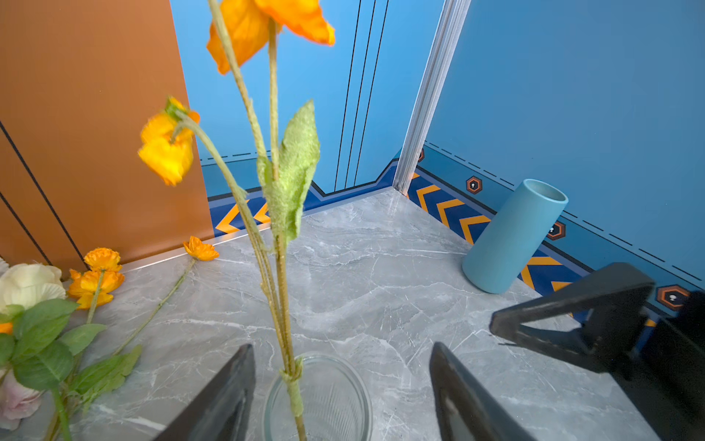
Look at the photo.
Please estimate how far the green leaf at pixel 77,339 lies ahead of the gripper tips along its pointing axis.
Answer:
0.153m.
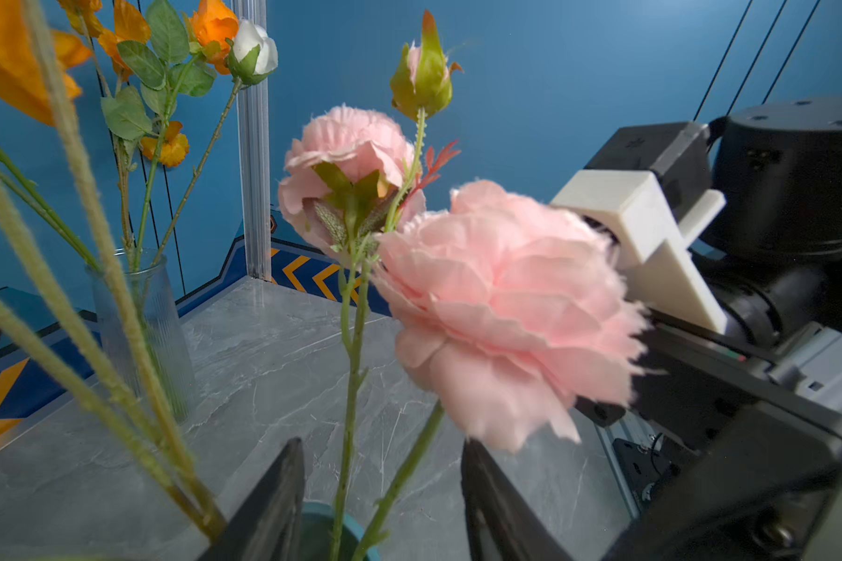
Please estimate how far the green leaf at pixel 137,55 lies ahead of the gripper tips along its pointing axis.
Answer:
0.316m.
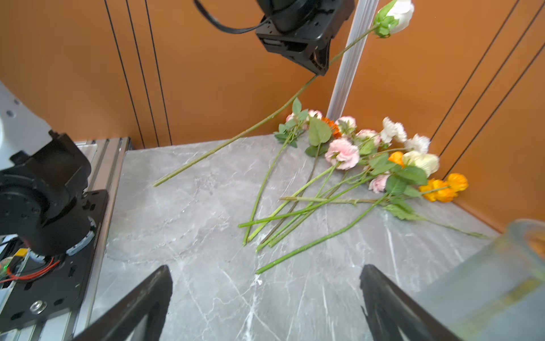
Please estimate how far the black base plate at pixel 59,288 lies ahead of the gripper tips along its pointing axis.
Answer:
0.085m.
